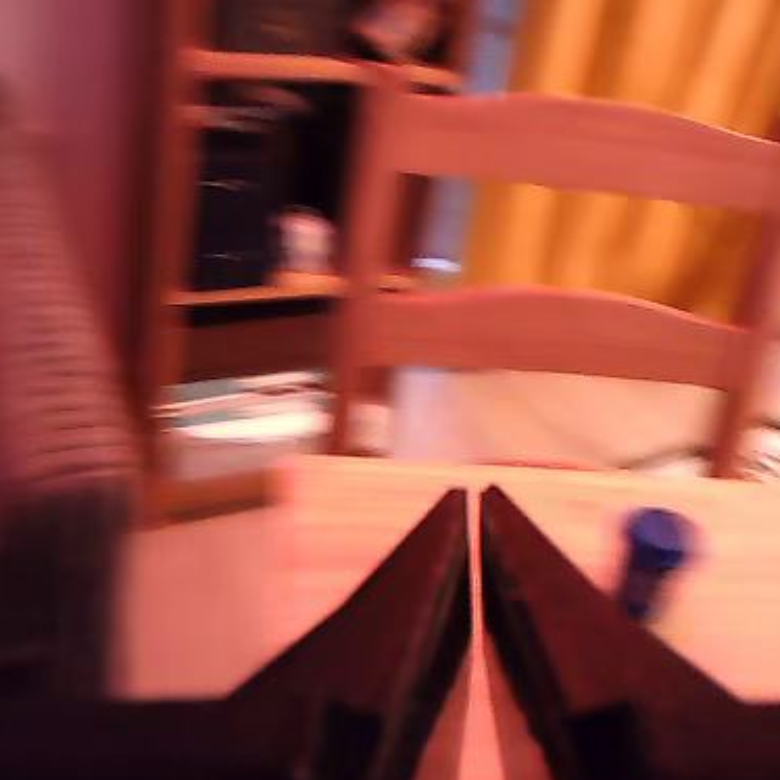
For the small blue capsule @ (657, 557), the width is 25 mm.
In the real world, the longest dimension of the small blue capsule @ (657, 557) is about 49 mm.
The camera's distance to the small blue capsule @ (657, 557) comes out to 392 mm.
